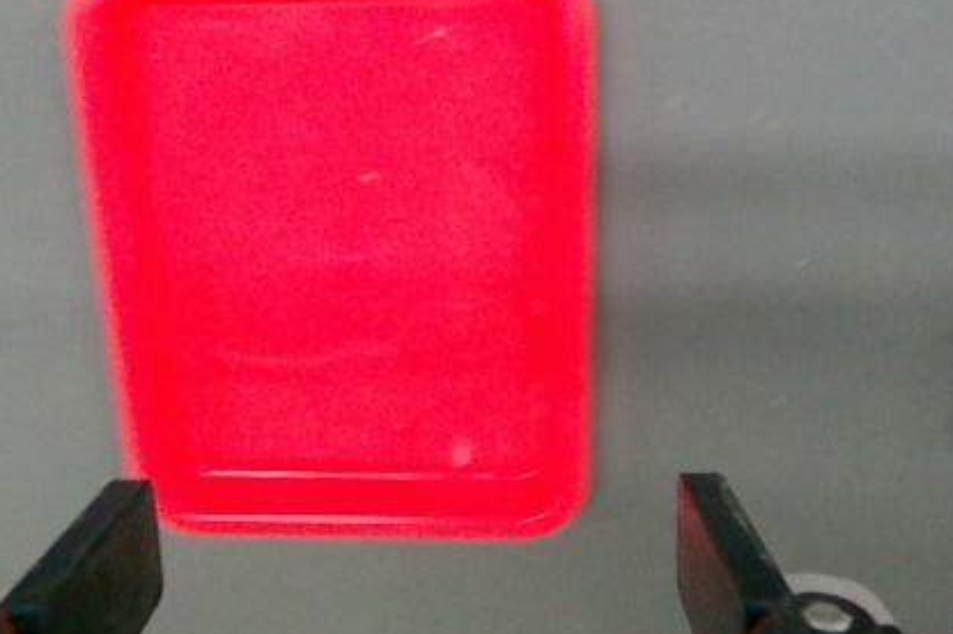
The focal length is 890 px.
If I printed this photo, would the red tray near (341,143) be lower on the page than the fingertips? no
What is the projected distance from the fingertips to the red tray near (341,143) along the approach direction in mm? 332 millimeters
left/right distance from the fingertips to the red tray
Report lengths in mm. 65 millimeters to the left
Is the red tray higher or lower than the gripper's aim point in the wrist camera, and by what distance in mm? 63 millimeters up
